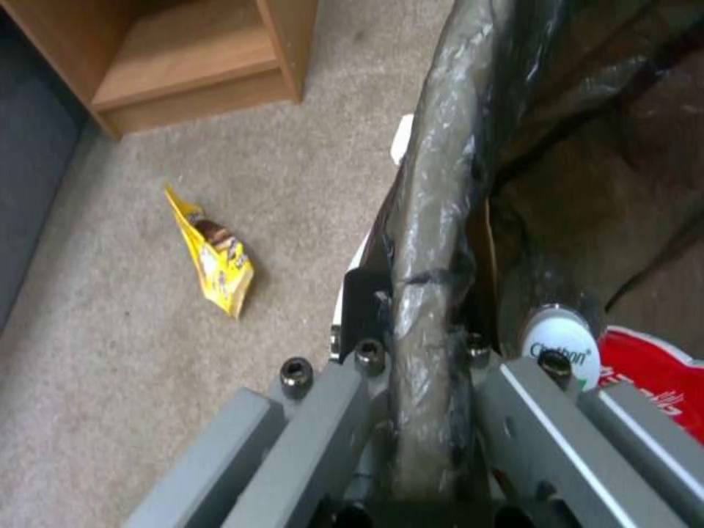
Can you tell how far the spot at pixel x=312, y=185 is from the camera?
53.9 cm

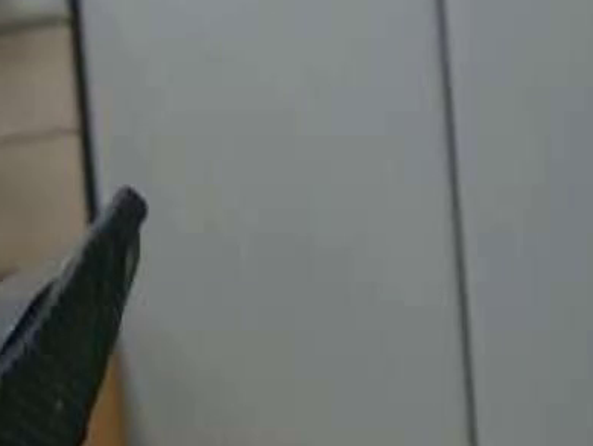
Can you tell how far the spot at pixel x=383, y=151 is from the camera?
109.3 cm

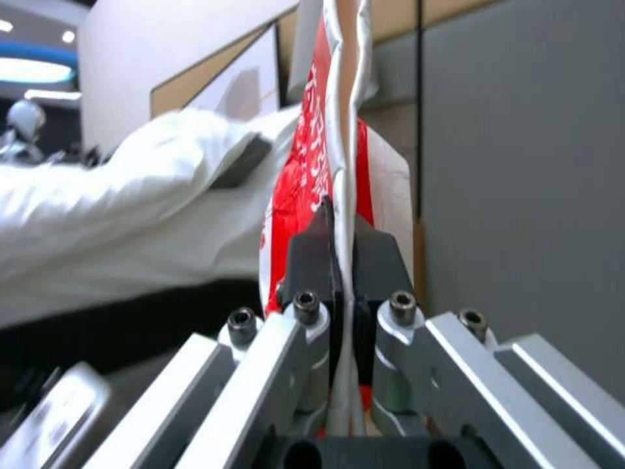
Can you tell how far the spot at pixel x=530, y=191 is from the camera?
88.2 cm

